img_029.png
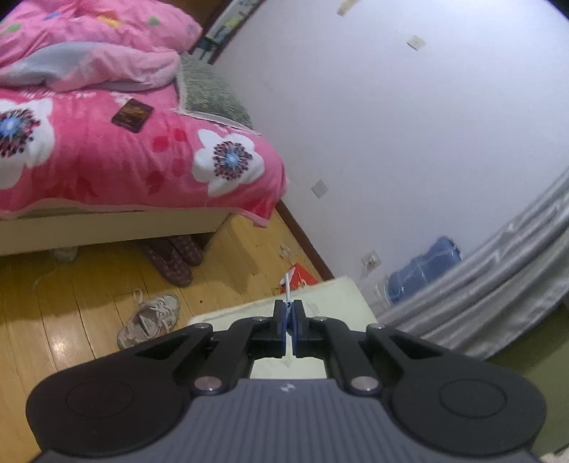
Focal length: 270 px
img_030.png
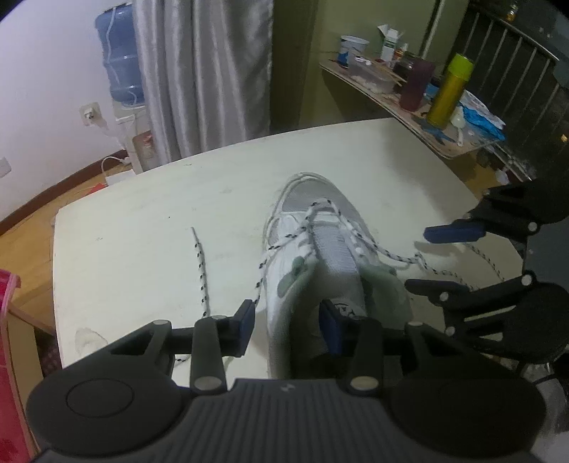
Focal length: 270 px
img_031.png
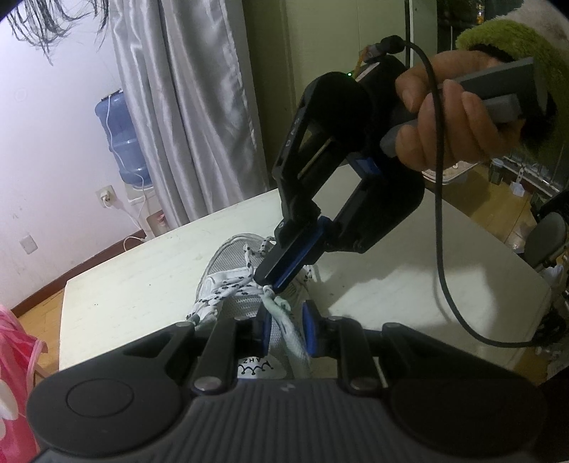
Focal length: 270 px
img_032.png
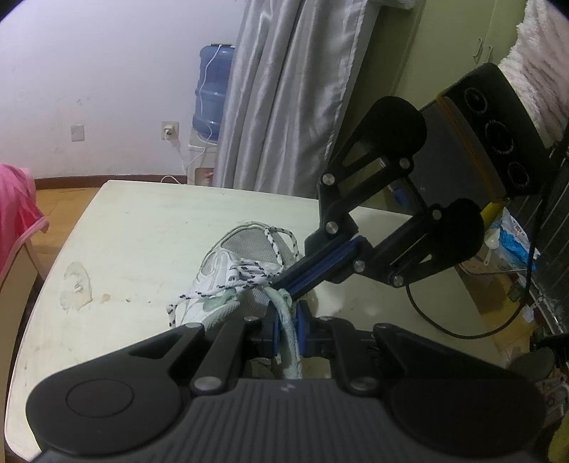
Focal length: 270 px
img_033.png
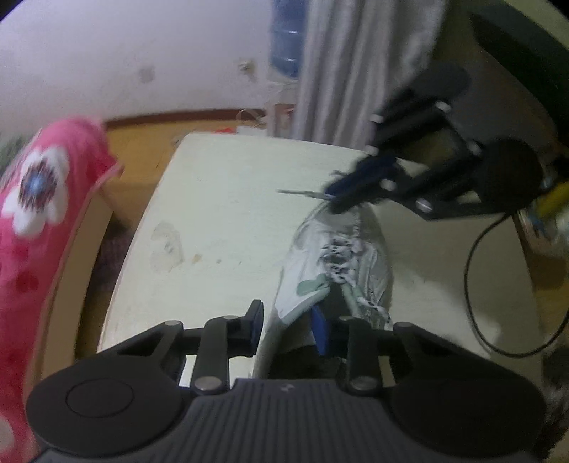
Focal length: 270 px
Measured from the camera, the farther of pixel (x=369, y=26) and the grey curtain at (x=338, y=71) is the grey curtain at (x=338, y=71).
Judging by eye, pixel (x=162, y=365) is 6.4 centimetres from the camera.
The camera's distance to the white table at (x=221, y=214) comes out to 30.7 centimetres.
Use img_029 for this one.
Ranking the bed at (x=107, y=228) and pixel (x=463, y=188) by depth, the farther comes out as pixel (x=463, y=188).
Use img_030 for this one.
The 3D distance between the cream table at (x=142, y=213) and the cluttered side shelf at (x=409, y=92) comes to 75.2 centimetres.
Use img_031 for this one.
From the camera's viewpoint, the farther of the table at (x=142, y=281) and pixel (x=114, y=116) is pixel (x=114, y=116).
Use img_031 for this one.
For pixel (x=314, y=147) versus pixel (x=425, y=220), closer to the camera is pixel (x=314, y=147).
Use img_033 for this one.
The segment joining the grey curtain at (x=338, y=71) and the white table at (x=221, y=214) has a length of 65.0 centimetres.
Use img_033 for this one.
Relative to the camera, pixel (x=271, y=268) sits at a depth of 27.7 centimetres.
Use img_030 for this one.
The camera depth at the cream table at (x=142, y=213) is 26.6 centimetres.
